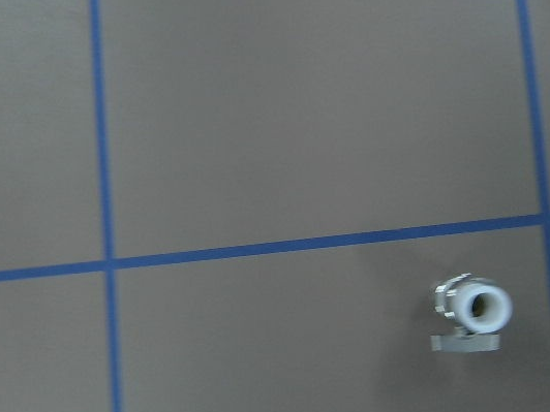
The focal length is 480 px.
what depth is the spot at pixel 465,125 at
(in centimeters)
Close to 42.2 centimeters.
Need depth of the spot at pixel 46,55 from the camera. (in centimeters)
It's roughly 45.2 centimeters from the lens.
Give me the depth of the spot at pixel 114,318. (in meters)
I'd estimate 0.435 meters.
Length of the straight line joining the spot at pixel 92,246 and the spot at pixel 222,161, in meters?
Just about 0.141 meters.
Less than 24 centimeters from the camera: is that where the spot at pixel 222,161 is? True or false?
False
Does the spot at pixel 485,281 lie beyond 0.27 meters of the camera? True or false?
True
